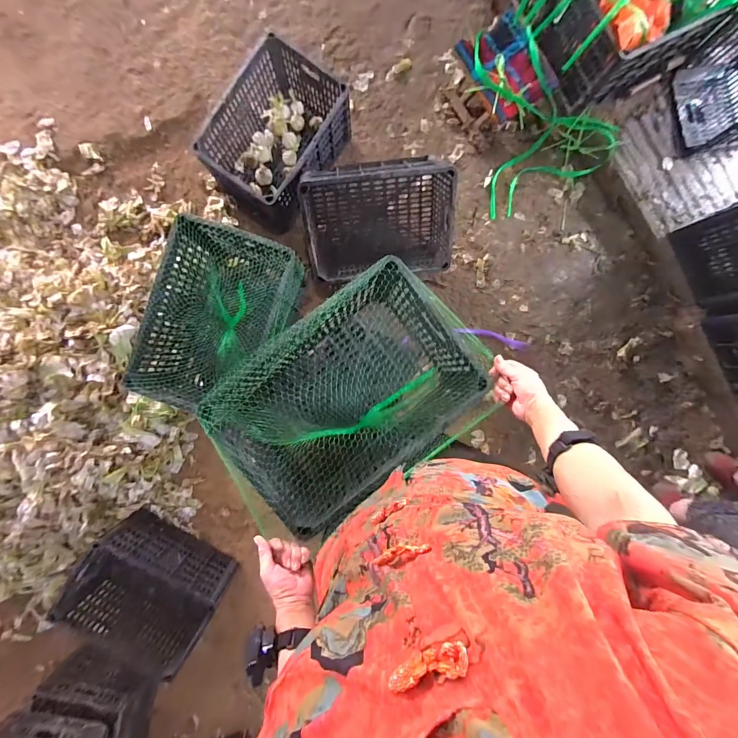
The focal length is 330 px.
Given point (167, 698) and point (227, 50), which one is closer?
point (227, 50)

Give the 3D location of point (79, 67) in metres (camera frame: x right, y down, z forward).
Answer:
(-1.119, -1.164, 1.270)

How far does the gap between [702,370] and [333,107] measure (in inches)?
58.23

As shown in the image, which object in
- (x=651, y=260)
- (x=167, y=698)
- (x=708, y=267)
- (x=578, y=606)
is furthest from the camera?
(x=167, y=698)

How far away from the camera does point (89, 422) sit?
3.644ft

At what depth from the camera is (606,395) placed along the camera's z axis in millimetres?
1183

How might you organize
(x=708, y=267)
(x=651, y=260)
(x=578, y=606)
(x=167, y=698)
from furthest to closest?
(x=167, y=698) → (x=651, y=260) → (x=708, y=267) → (x=578, y=606)

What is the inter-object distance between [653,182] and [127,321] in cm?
182.9

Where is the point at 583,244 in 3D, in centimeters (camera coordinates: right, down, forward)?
(76.5, -44.5, 117.5)

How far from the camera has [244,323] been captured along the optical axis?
2.535ft

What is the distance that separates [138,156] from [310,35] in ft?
2.556

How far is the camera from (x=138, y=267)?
3.826ft

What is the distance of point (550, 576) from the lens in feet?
0.644

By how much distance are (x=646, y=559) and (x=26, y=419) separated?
1.524 m

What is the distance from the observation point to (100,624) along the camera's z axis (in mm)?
1165

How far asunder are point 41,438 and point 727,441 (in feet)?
7.343

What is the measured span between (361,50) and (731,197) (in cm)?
135.8

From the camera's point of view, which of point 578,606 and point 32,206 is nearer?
point 578,606

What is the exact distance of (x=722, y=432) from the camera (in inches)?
43.45

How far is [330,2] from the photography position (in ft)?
3.931

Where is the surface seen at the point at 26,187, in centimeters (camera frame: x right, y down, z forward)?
(-123.6, -65.5, 118.6)

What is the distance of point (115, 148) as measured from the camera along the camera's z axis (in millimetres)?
1222
